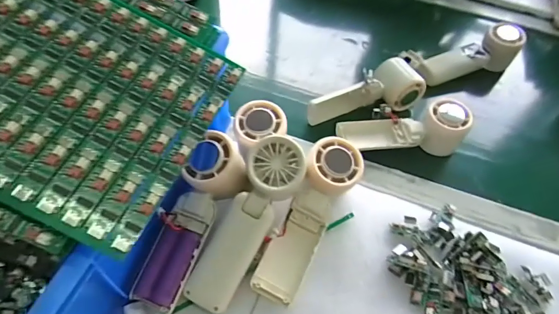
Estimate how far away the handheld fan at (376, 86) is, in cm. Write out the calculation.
Edges: (312, 125), (415, 70)
Physical size ≈ 16.0 cm
Size in pixels = √((415 - 312)² + (125 - 70)²) = 117 px
Focal length ≈ 380 px
Distance = focal length × physical size / size in pixels = 380 × 16.0 / 117 = 52.0 cm
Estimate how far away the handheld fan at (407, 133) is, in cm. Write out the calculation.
Edges: (336, 135), (466, 105)
Physical size ≈ 17.4 cm
Size in pixels = √((466 - 336)² + (135 - 105)²) = 133 px
Distance = focal length × physical size / size in pixels = 380 × 17.4 / 133 = 49.7 cm
